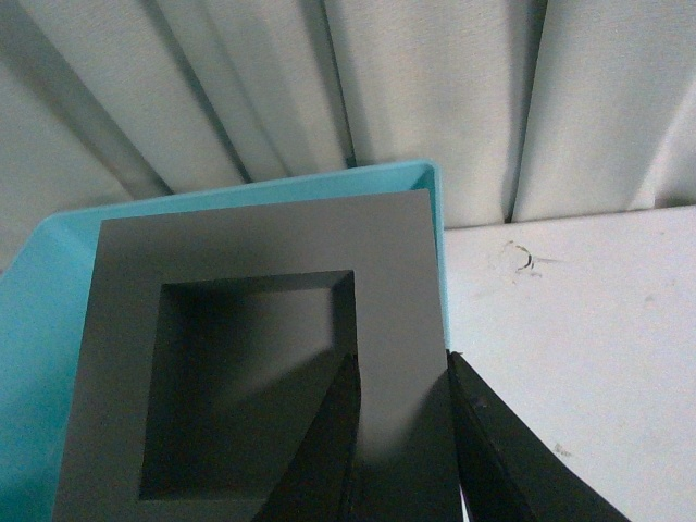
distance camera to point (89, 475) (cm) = 9.5
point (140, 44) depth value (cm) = 24.5
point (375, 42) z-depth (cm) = 23.0
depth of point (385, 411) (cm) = 9.3
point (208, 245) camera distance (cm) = 11.2
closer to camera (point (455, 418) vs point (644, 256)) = point (455, 418)
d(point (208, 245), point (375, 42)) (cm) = 17.2
